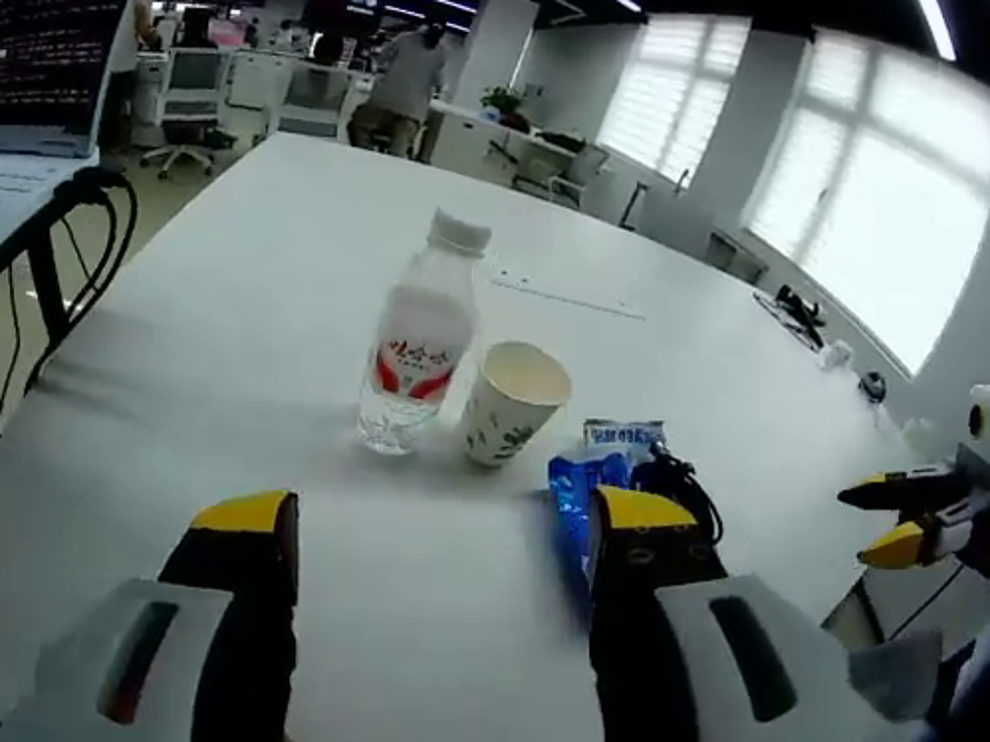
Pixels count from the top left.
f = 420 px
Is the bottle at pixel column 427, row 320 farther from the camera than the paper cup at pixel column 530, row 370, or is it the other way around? The more distant is the paper cup.
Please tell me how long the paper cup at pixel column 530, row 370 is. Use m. close to 0.091 metres
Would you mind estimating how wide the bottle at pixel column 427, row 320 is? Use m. Roughly 0.051 metres.
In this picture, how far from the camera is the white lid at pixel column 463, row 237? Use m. Close to 0.216 metres.
